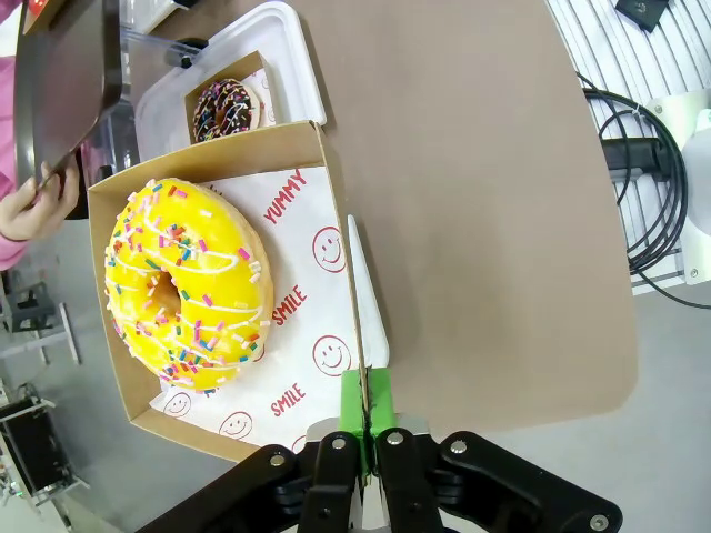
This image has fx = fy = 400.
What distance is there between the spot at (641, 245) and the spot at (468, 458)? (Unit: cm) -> It's about 44.7 centimetres.
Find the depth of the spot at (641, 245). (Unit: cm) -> Maybe 39.8 centimetres.
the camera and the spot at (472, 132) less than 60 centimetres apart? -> Yes
